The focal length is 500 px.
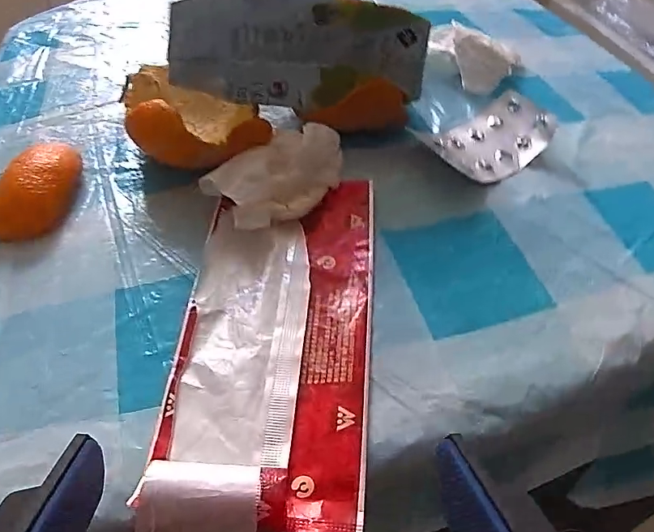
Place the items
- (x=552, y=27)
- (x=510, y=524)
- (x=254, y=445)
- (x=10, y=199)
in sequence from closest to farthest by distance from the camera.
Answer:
(x=510, y=524) < (x=254, y=445) < (x=10, y=199) < (x=552, y=27)

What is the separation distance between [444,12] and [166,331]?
13.66 inches

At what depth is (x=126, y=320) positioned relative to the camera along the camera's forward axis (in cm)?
18.0

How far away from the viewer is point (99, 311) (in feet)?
0.599

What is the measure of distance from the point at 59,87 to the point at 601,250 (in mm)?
350

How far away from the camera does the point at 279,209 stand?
0.206 meters

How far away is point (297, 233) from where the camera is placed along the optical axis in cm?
20.7

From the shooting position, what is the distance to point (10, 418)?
0.149m

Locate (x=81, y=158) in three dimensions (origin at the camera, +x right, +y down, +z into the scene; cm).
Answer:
(-12.9, -6.0, 23.9)

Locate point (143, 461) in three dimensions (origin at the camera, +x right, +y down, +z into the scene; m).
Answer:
(-0.058, 0.062, 0.143)

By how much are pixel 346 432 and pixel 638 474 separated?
0.332 m

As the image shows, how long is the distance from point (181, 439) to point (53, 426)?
0.159ft

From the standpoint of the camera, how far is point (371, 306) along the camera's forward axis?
182 mm

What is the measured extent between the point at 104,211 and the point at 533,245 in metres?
0.197

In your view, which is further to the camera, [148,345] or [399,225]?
[399,225]

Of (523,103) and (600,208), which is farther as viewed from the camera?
(523,103)

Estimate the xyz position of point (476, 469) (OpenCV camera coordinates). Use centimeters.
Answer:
(3.2, 4.1, 9.5)

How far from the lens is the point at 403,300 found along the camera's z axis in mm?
186

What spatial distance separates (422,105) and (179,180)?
0.144 m

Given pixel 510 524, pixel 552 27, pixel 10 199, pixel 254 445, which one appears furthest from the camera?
pixel 552 27

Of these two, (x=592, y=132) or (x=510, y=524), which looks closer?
(x=510, y=524)

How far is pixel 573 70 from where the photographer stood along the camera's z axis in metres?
0.318

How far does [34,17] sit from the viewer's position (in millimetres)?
402
